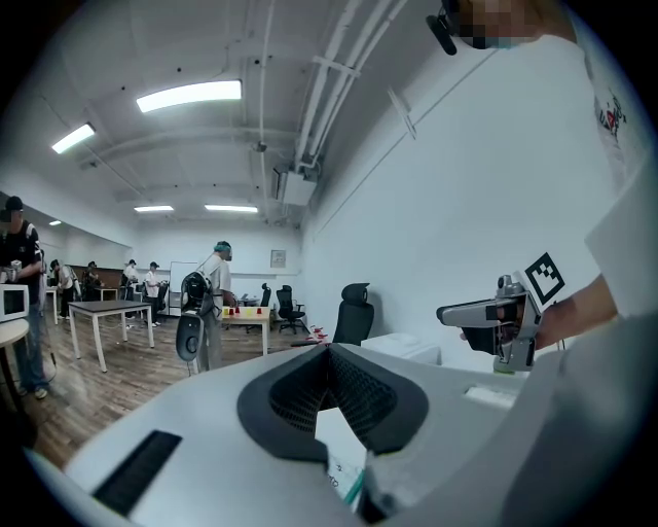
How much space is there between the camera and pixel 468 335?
17.0cm

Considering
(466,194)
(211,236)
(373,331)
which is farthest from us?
(211,236)

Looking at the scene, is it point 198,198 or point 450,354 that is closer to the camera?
point 450,354

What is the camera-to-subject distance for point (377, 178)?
1212mm

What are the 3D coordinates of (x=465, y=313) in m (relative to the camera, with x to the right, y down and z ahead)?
(0.176, 0.062, 0.159)

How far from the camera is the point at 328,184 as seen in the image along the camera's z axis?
2.541m

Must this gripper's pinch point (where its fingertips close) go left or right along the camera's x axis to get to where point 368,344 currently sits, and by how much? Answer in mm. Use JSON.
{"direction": "right", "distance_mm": 206}

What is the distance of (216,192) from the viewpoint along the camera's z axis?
10.967ft

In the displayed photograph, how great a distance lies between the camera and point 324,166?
2.578 m

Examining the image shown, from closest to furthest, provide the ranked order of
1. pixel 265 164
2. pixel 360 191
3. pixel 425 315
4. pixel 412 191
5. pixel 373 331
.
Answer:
pixel 425 315
pixel 412 191
pixel 373 331
pixel 360 191
pixel 265 164

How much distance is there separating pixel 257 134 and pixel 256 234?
3113 mm

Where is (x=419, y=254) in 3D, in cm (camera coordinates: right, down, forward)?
(53.1, -6.5, 83.2)

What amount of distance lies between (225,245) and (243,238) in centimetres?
327.9

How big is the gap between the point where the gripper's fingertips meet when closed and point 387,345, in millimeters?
747

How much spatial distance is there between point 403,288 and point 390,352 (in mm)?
447

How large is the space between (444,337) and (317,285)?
2.486 m

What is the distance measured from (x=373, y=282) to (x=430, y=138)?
3.607ft

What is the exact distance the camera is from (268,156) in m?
2.505

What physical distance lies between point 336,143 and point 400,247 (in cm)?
207.5

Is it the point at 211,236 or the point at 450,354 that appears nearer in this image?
the point at 450,354

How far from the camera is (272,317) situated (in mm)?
4567

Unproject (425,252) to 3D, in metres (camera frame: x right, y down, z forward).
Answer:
(0.544, -0.074, 0.798)

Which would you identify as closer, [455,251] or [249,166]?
[455,251]

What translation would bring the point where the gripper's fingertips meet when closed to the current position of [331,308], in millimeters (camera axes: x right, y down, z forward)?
(33, 553, 2068)

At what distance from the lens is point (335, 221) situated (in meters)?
2.168

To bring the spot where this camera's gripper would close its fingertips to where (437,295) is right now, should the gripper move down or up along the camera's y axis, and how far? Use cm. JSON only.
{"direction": "down", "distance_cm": 10.3}

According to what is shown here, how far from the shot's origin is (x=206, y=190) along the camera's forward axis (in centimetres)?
317.2
